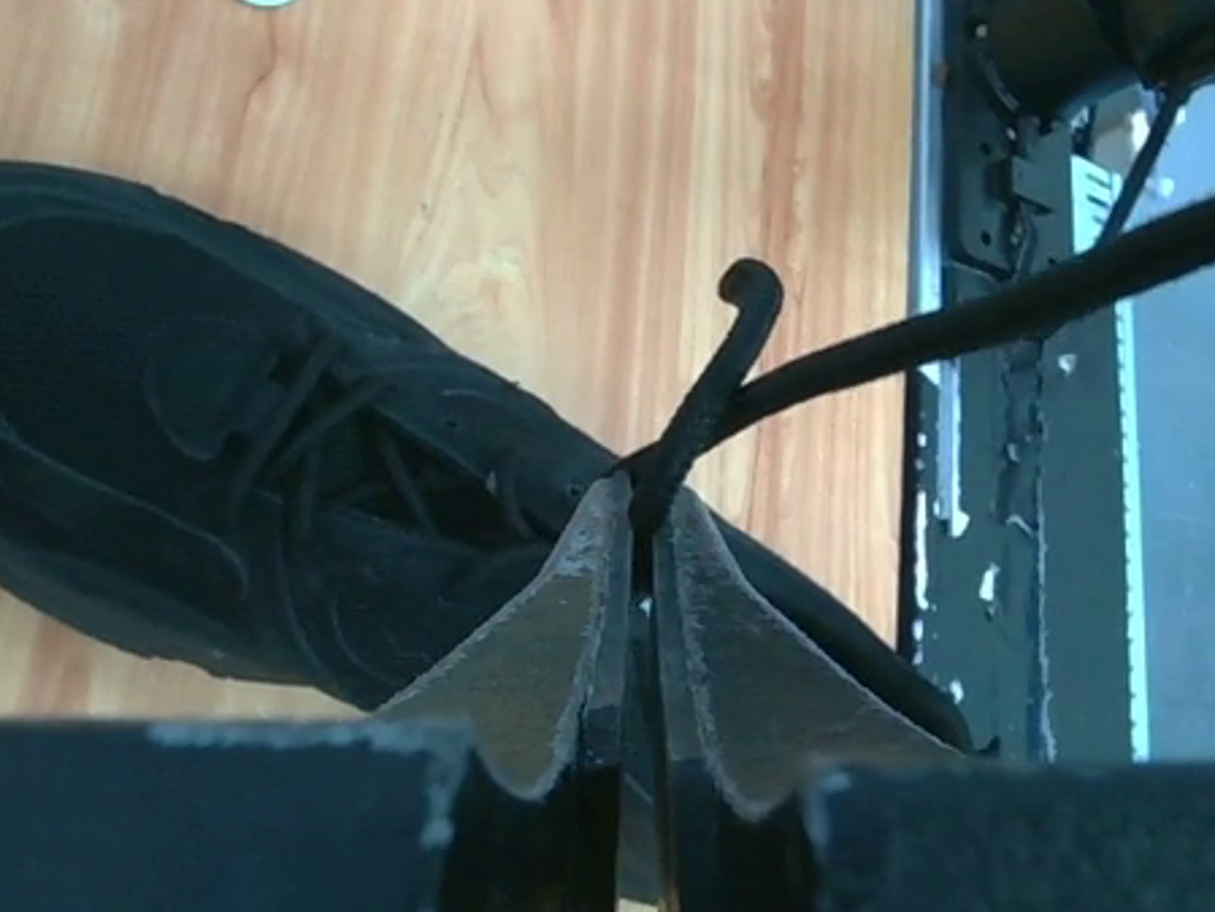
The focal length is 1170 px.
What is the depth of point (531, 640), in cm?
9.3
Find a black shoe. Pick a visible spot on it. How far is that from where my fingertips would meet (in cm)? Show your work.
Where the fingertips would meet: pixel (643, 506), depth ~ 14.9 cm
Black shoe: pixel (215, 458), depth ~ 23.3 cm
Ahead = object depth - fingertip depth = 23.3 - 14.9 = 8.4 cm
Right of the fingertips ~ -8.6 cm
Down from the fingertips ~ 0.1 cm
Total distance = sqrt(ahead**2 + right**2 + down**2) = sqrt(8.4**2 + (-8.6)**2 + 0.1**2) = 12.0 cm
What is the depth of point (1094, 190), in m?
0.531
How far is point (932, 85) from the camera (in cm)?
49.0
